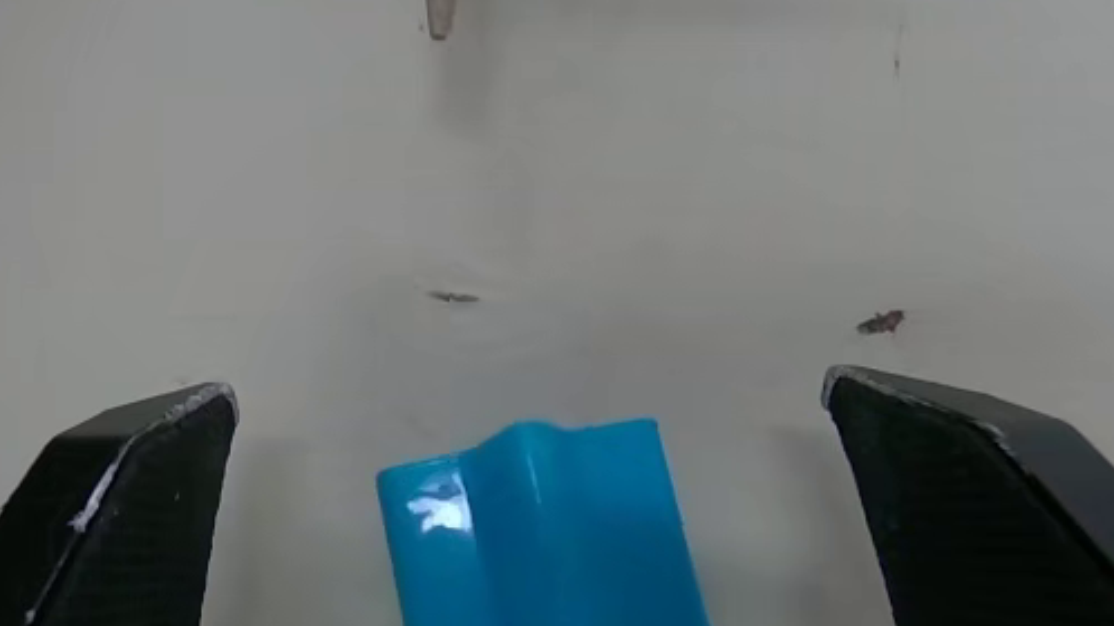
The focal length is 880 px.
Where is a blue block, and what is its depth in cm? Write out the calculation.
Pixel: (546, 582)
Edge pixels: (399, 594), (685, 541)
Span in the image = √((685 - 399)² + (594 - 541)²) = 291 px
Physical span ≈ 3.1 cm
Distance = focal length × physical span / span in the image = 880 × 3.1 / 291 = 9.4 cm
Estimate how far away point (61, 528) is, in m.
0.065
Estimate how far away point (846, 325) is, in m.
0.123
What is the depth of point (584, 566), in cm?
9.0
